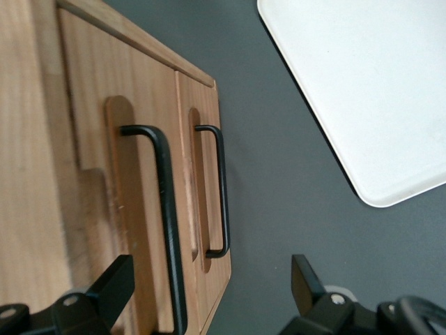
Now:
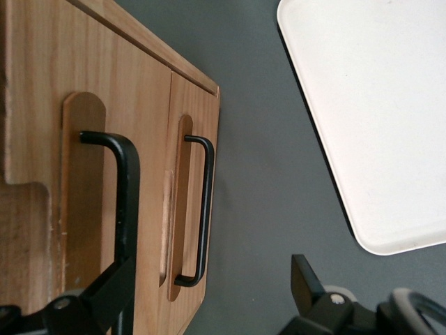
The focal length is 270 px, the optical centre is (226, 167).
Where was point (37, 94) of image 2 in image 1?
[89, 101]
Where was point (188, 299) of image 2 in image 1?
[219, 271]
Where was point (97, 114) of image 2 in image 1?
[128, 113]
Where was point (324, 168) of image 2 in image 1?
[321, 138]
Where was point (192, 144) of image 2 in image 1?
[202, 133]
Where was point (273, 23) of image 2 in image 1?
[255, 14]
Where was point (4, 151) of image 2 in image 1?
[76, 144]
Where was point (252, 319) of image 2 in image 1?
[277, 286]
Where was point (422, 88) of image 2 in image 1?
[398, 52]
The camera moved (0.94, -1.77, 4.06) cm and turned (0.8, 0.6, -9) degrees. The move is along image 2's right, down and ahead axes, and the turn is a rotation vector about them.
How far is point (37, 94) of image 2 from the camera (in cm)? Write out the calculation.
Same point in image 1: (89, 101)
Lens distortion: small
Without the rotation = (89, 101) rotated by (-0.8, -0.6, 9) degrees = (98, 84)
Parallax in x = 98 − 37 = 61 px
Pixels from centre = 98 − 226 = -128 px
Depth = (focal length × move right − pixels from centre × move ahead) ÷ parallax = (270 × 0.94 − (-128) × 4.06) ÷ 61 = (253.8 − (-519.68)) ÷ 61 = 773.48 ÷ 61 = 12.7 cm
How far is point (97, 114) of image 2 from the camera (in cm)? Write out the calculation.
Same point in image 1: (128, 113)
Lens distortion: small
Without the rotation = (128, 113) rotated by (-0.8, -0.6, 9) degrees = (134, 102)
Parallax in x = 134 − 97 = 37 px
Pixels from centre = 134 − 226 = -92 px
Depth = (focal length × move right − pixels from centre × move ahead) ÷ parallax = (270 × 0.94 − (-92) × 4.06) ÷ 37 = (253.8 − (-373.52)) ÷ 37 = 627.32 ÷ 37 = 17.0 cm
